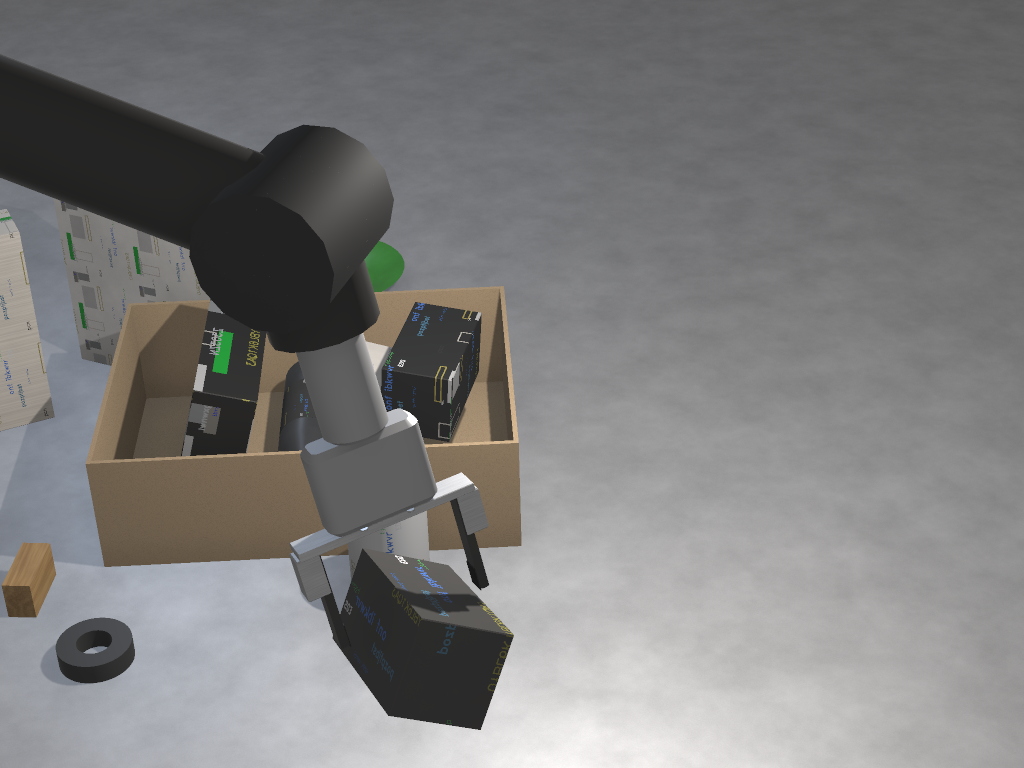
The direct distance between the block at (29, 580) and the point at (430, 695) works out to 0.6 m.
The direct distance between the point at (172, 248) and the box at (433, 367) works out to 0.4 m.
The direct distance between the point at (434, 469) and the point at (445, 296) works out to 0.3 m.
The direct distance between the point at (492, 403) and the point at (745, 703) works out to 0.5 m.
